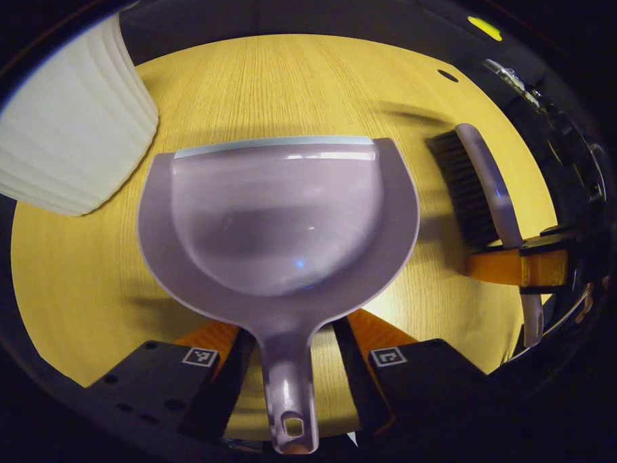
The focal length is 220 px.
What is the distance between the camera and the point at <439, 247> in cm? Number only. 16.6
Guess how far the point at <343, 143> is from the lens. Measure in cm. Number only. 15.4
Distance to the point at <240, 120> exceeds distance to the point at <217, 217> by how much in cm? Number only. 2.3
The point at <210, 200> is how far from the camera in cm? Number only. 14.1
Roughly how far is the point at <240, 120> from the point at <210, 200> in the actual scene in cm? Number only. 9.1
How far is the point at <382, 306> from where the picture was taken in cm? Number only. 15.3
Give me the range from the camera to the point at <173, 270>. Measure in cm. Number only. 11.3
